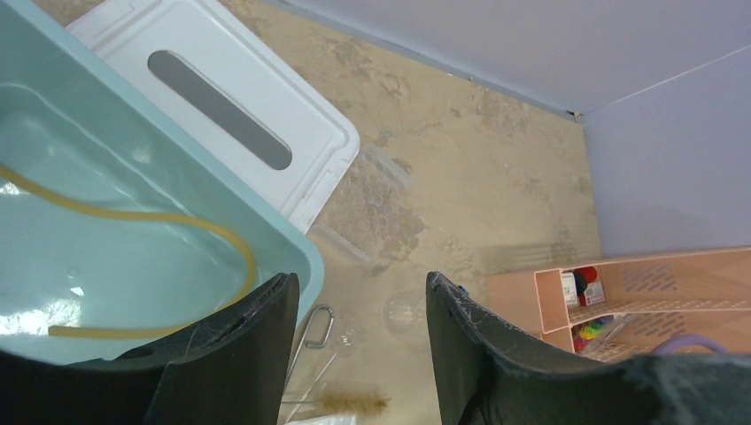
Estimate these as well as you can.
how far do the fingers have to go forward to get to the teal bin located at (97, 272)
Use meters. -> 0.103 m
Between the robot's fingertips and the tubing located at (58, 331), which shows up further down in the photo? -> the tubing located at (58, 331)
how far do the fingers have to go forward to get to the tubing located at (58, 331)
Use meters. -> 0.056 m
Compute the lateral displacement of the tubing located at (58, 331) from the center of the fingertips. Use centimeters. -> left: 25.5 cm
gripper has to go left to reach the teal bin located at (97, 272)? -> yes
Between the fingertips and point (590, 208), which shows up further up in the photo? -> point (590, 208)
